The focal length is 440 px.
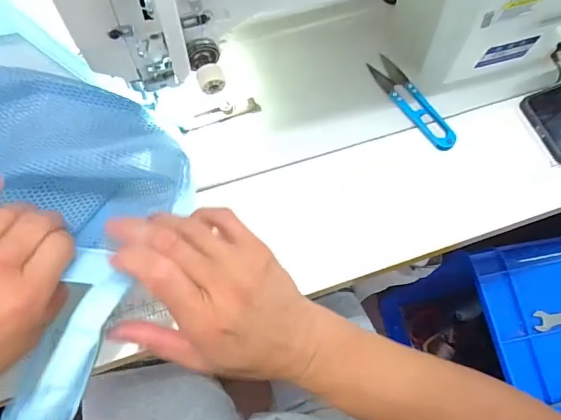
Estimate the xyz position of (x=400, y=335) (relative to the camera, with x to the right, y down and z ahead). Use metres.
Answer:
(0.287, 0.304, 1.056)

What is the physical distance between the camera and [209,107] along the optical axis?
427 millimetres

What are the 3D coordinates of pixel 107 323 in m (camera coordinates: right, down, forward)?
(-0.105, 0.069, 0.262)

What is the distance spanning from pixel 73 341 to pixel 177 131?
8.70 inches

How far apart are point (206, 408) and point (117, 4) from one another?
0.392 m

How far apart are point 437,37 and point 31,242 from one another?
38.0cm

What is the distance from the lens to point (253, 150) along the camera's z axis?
17.08 inches

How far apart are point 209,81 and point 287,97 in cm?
16.1

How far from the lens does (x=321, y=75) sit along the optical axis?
46.0 cm

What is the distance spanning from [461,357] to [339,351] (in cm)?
90.3

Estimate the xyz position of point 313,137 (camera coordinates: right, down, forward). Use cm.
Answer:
(3.2, -7.2, 44.3)

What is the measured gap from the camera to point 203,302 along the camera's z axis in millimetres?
252

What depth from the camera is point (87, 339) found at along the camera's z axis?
0.263 m

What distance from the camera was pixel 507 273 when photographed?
2.196 ft

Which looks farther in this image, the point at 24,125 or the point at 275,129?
the point at 275,129

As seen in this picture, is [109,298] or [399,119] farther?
[399,119]

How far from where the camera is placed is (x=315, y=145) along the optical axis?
0.442 metres

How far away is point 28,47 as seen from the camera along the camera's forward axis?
44.9 centimetres

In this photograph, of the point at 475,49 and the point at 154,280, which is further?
the point at 475,49

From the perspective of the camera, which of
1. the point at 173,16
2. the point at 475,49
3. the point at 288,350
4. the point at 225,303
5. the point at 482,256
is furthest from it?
the point at 482,256

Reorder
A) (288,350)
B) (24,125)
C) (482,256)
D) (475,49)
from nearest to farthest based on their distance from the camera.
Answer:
(288,350), (24,125), (475,49), (482,256)

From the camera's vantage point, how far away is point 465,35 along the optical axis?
1.337 ft
